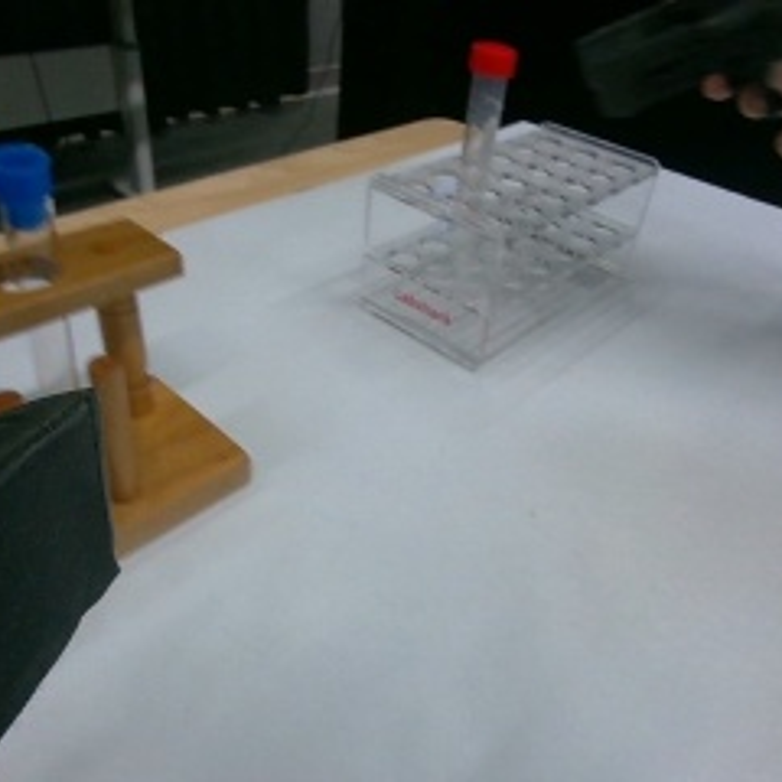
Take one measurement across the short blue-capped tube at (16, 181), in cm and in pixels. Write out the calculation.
Actual size ≈ 2.4 cm
Endpoints: (16, 144), (16, 229)
Size in pixels = 229 - 144 = 85 px
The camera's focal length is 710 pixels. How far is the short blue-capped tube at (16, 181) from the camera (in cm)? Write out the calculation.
Depth = focal length × actual size / size in pixels = 710 × 2.4 / 85 = 20.0 cm
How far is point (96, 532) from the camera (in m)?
0.08
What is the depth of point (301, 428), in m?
0.30
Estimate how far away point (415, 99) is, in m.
1.52
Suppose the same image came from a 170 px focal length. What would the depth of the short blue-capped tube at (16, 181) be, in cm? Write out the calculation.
Depth = focal length × actual size / size in pixels = 170 × 2.4 / 85 = 4.8 cm
